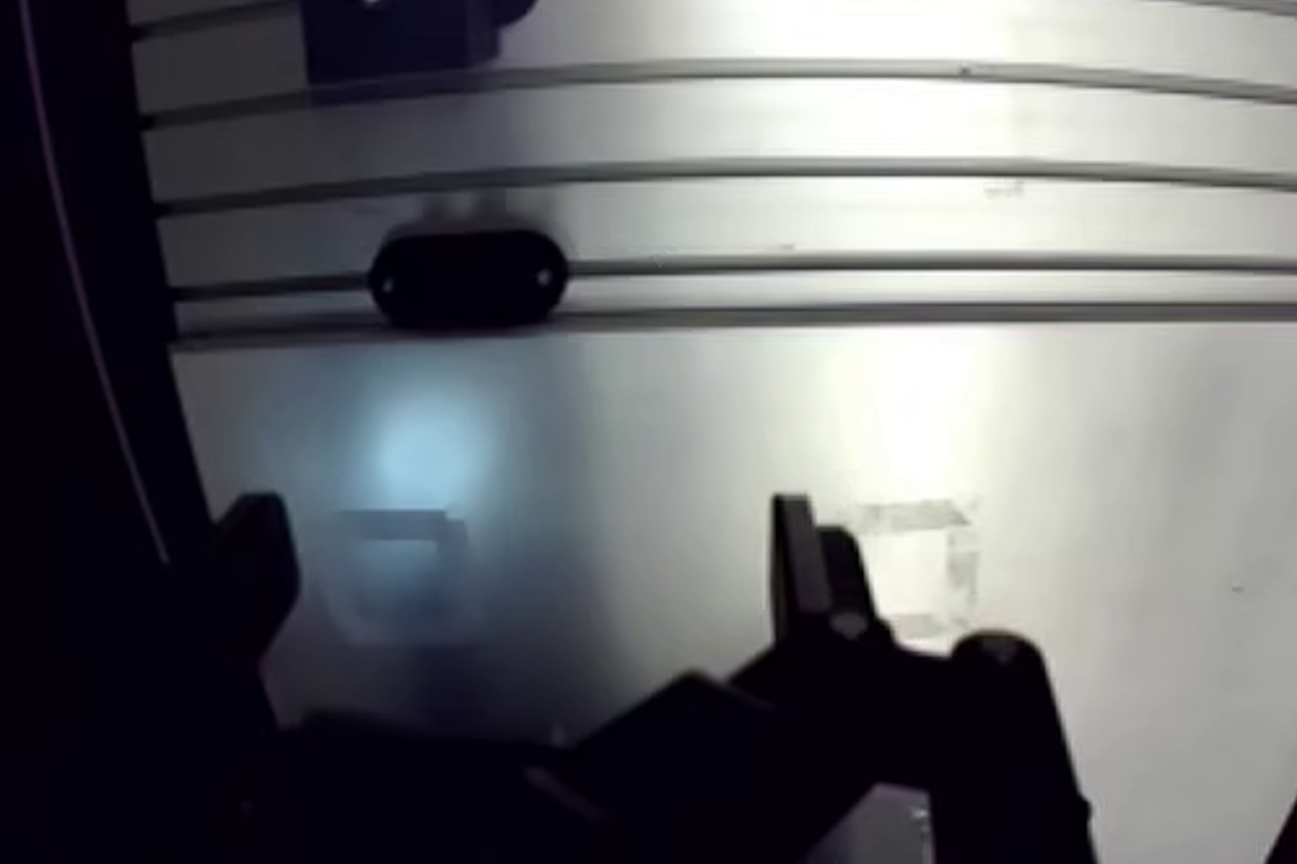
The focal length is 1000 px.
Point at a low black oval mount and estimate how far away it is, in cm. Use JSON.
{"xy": [481, 278], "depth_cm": 49.5}
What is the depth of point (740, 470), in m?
0.542
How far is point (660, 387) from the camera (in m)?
0.523
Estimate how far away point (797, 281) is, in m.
0.510
